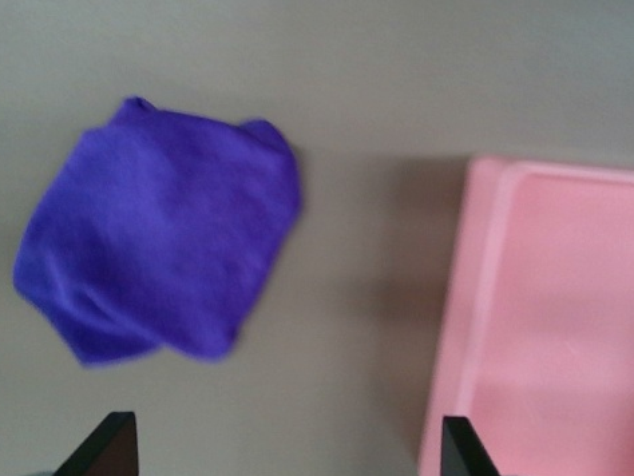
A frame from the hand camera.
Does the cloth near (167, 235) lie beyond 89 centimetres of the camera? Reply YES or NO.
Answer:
NO
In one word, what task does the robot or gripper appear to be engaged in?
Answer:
Tidying
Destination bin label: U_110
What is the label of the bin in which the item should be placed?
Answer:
U_110
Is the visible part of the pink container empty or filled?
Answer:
The visible part of the pink container is empty.
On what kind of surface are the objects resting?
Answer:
A plain grey surface
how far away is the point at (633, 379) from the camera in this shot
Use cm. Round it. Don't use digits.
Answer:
forty-three centimetres
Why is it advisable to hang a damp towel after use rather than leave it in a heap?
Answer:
Hanging a damp towel allows air to circulate so that it dries faster and is less likely to develop mildew.
